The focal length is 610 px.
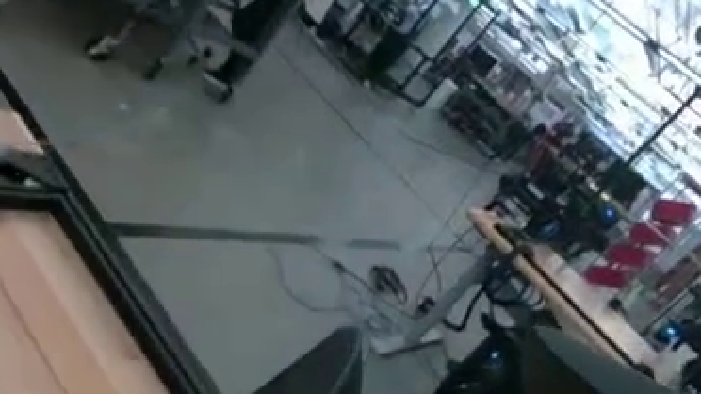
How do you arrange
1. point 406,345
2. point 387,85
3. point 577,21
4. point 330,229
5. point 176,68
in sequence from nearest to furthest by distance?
point 406,345
point 330,229
point 176,68
point 577,21
point 387,85

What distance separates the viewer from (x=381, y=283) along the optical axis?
3.29 meters

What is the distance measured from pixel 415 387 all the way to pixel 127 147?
1618mm

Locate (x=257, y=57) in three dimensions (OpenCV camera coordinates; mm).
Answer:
(-567, -850, 3881)

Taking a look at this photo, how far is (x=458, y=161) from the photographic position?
194.30 inches

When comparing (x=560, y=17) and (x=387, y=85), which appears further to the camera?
(x=387, y=85)

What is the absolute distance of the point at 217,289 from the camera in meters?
2.27

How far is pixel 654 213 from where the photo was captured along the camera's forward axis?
3311mm

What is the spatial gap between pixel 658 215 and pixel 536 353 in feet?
11.86

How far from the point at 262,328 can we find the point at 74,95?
1.37 m

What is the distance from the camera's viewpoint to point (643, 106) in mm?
4141

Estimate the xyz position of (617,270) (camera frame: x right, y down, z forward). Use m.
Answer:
(1.414, 0.389, 3.139)

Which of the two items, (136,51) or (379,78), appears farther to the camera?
(379,78)

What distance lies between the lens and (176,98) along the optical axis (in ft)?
11.43

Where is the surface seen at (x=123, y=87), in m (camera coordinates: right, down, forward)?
(-1.117, -0.533, 3.130)

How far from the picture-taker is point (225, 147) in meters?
3.38

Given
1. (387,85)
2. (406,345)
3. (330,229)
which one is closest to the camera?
(406,345)

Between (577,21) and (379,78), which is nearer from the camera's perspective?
(577,21)

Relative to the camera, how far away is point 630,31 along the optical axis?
164.68 inches

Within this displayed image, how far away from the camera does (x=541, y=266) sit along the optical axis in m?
2.40

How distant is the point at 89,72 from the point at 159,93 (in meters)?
0.41

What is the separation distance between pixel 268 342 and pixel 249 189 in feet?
3.67

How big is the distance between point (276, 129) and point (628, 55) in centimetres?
248.7
